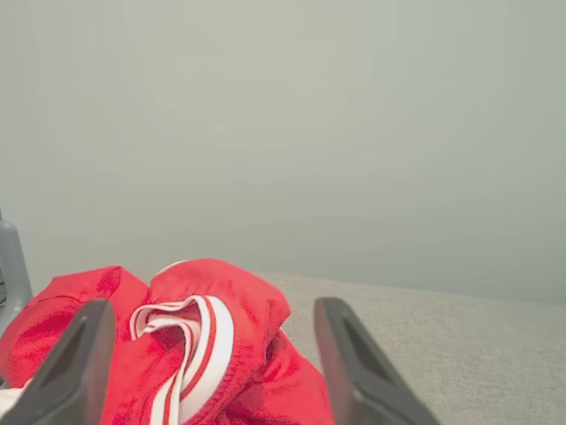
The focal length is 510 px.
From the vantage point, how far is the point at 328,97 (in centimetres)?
66.7

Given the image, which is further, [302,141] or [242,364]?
[302,141]

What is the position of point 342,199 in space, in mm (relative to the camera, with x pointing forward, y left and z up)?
(727, -81, 17)

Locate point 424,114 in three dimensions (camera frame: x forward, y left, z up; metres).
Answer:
(0.668, -0.175, 0.121)

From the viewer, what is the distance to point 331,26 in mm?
631

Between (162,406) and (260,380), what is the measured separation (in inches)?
2.82

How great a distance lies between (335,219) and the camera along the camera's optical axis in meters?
0.740

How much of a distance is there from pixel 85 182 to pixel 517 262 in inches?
25.20

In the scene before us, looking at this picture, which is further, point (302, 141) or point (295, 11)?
point (302, 141)

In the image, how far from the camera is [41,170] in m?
0.753

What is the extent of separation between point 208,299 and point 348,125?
1.478 feet

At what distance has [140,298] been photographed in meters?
0.346

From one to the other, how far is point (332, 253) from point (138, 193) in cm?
30.5

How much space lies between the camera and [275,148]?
70.3 centimetres

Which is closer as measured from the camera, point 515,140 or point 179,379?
point 179,379

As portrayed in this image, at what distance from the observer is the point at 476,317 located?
1.450 ft

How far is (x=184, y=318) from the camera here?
0.274 meters

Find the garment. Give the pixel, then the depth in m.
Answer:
[177, 411], 0.211 m
